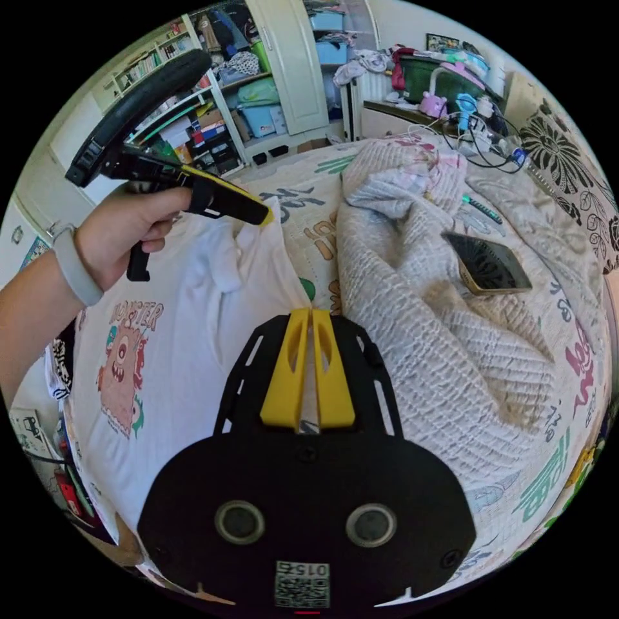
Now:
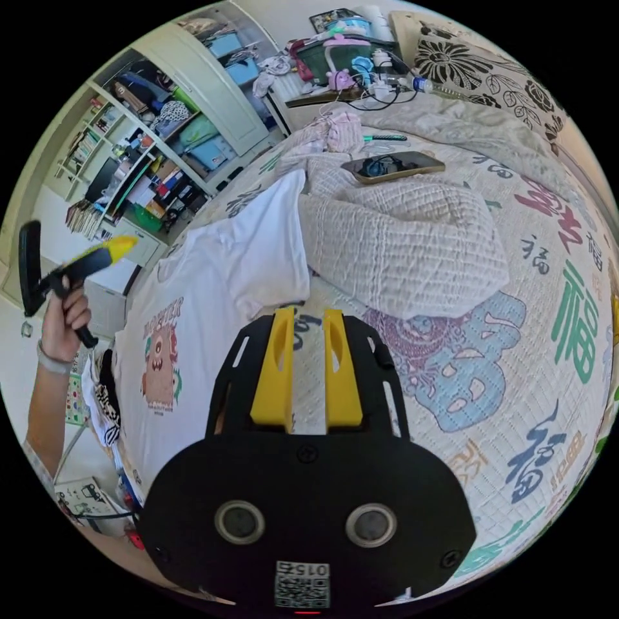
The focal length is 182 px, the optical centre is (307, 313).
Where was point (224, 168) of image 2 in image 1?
[268, 140]
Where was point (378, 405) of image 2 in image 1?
on the gripper
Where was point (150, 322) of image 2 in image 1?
[121, 305]
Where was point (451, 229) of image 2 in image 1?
[524, 433]
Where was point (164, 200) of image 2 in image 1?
[196, 149]
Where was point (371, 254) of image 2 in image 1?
[449, 435]
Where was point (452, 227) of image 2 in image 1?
[526, 430]
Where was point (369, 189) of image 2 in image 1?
[483, 324]
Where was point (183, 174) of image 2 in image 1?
[225, 130]
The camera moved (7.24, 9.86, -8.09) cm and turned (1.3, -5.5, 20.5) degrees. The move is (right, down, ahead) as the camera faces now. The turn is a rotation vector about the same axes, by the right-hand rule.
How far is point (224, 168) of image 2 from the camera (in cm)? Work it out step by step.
In image 1: (268, 140)
Lens distortion: too large to triangulate
Depth by eye ≈ 135.3 cm
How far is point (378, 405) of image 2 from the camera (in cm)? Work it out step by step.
In image 1: it moves with the camera, so can't triangulate
Depth by eye ≈ 6.2 cm
